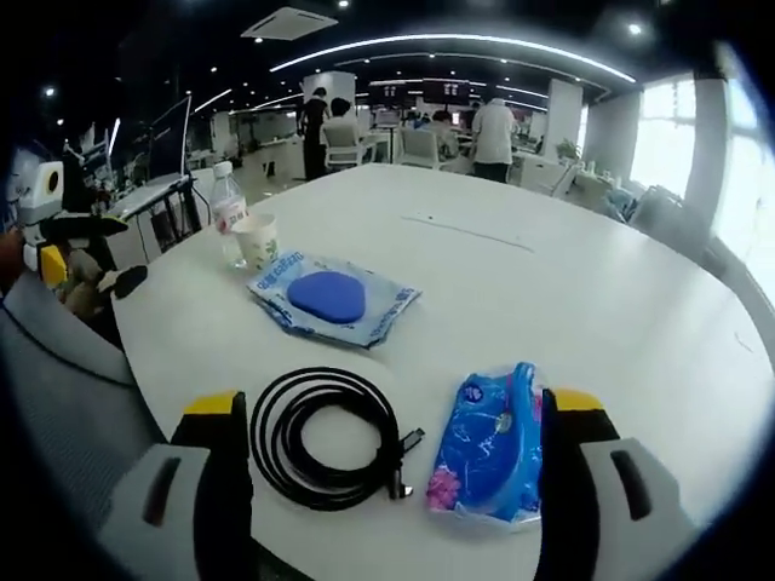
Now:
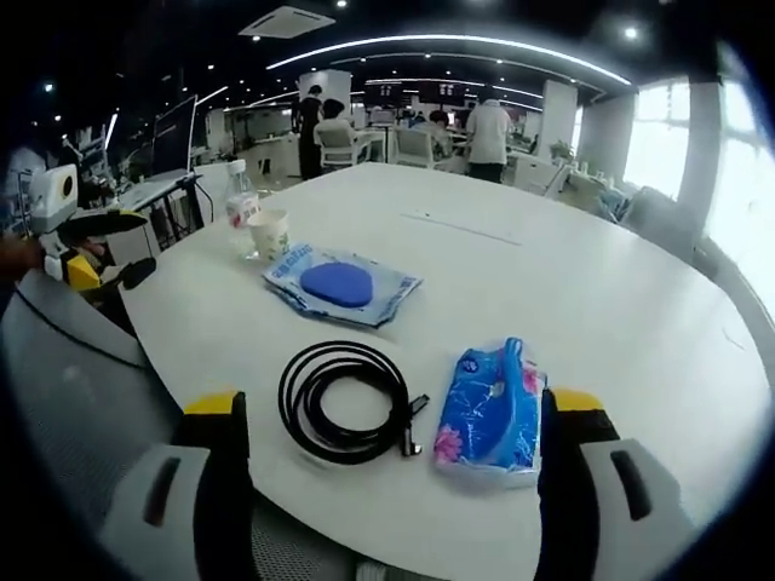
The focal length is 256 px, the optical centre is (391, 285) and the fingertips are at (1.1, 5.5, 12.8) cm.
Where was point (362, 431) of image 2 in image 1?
[346, 470]
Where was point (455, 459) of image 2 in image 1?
[451, 506]
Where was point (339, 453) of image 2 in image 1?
[321, 494]
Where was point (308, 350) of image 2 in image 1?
[285, 377]
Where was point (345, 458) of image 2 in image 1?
[327, 503]
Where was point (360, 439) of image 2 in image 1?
[343, 480]
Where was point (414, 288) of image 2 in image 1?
[411, 302]
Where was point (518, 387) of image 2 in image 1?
[527, 421]
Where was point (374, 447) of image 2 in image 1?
[359, 489]
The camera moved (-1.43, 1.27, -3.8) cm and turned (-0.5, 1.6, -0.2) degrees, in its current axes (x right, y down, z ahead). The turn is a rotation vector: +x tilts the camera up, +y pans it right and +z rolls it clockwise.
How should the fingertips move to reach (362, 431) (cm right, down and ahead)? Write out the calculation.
In image 1: (346, 470)
Lens distortion: too large to triangulate
Depth by eye ~ 19.0 cm
Right of the camera ~ -2.5 cm
Down from the camera ~ 12.3 cm
Offset = (right, down, depth) - fingertips = (-2.5, 12.3, 19.0) - (1.1, 5.5, 12.8) = (-3.6, 6.8, 6.2) cm
Would closing now pinch that exact spot? no
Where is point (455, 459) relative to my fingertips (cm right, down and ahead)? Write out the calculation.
In image 1: (451, 506)
Lens distortion: too large to triangulate
Depth by eye ~ 16.4 cm
Right of the camera ~ 5.1 cm
Down from the camera ~ 13.8 cm
Offset = (right, down, depth) - fingertips = (5.1, 13.8, 16.4) - (1.1, 5.5, 12.8) = (4.0, 8.3, 3.6) cm
Would closing now pinch that exact spot? no
